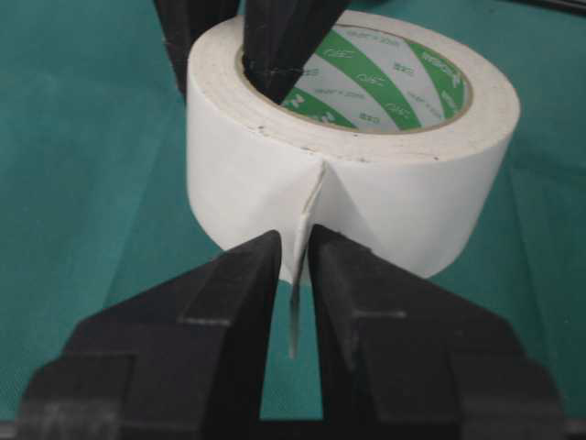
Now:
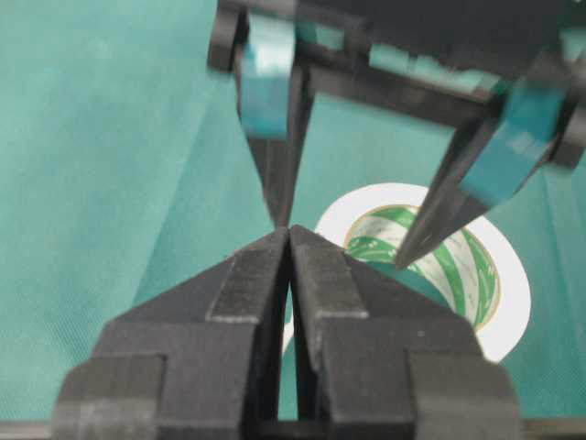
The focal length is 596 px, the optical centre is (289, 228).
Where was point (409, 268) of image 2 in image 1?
hidden
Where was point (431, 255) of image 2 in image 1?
hidden
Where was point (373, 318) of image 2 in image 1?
on the gripper
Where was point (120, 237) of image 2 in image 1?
[75, 285]
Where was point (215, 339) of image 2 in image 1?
on the gripper
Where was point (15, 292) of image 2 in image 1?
out of view
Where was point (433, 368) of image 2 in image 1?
on the gripper
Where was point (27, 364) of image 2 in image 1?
out of view
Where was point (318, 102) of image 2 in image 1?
hidden
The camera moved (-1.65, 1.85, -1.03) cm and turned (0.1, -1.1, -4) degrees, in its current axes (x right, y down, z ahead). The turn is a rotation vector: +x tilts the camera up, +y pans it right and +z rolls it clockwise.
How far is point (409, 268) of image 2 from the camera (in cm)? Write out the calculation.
Match in image 1: hidden, so can't triangulate
Depth by eye ≈ 35.1 cm
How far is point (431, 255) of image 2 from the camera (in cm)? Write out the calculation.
Match in image 1: hidden, so can't triangulate
Depth by eye ≈ 33.8 cm
